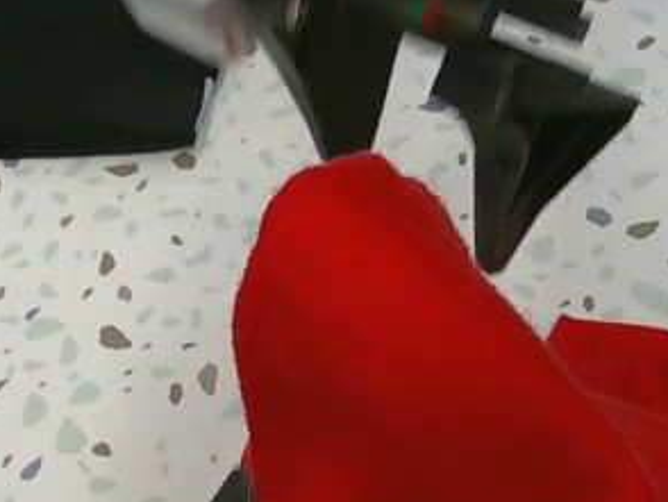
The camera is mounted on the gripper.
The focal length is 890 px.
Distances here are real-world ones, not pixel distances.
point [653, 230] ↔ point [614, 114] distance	23 cm
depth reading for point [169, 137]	61 cm
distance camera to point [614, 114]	31 cm
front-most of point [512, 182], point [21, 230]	point [512, 182]
